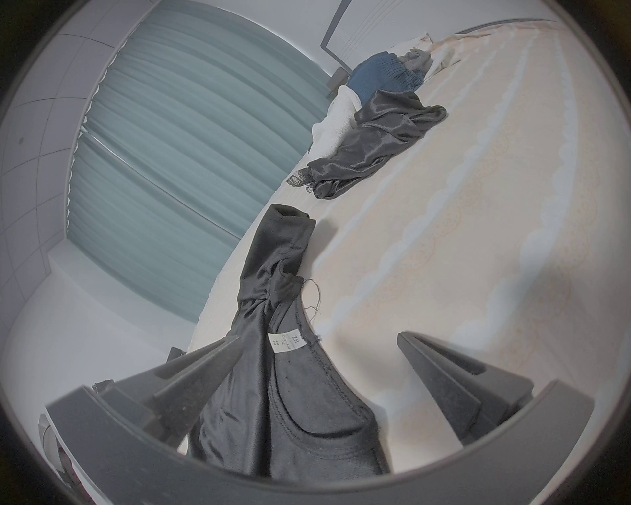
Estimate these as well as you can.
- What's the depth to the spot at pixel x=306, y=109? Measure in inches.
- 46.3 inches
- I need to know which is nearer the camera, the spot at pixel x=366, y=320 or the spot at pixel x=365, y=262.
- The spot at pixel x=366, y=320
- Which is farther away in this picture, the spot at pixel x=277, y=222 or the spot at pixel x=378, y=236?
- The spot at pixel x=277, y=222
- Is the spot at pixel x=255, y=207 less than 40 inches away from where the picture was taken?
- No
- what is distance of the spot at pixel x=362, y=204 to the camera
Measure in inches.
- 7.5 inches
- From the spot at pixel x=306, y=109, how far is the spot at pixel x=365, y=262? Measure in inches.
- 63.0 inches
